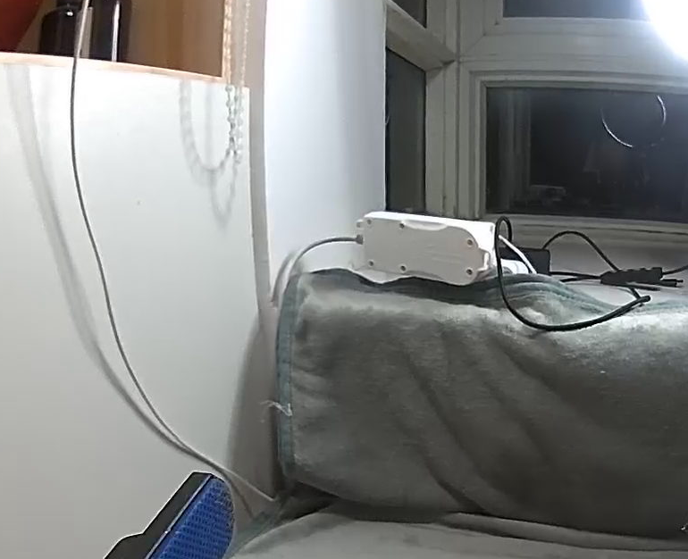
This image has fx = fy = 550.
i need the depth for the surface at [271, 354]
20 in or so.
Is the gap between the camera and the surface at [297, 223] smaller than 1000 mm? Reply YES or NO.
YES
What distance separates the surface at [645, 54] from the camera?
Its depth is about 37 in.
